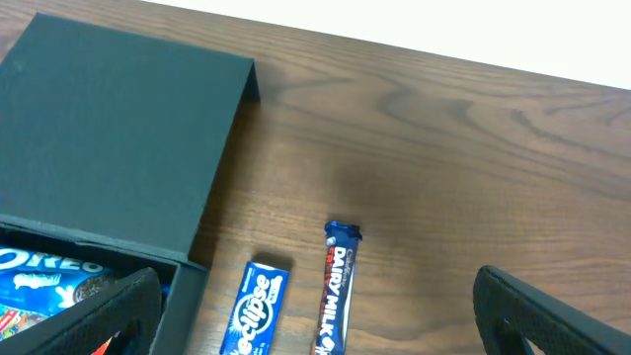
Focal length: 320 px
Depth of the point at (420, 30) from the viewer?
It's 394 millimeters away.
How far is the point at (615, 49) from where the picture was taken?
Estimated at 391 millimeters.
Can you tell how far the point at (459, 303) is from the camera?
309 millimeters or so.
depth check: the point at (366, 306) vs the point at (354, 123), which is farther
It would be the point at (354, 123).
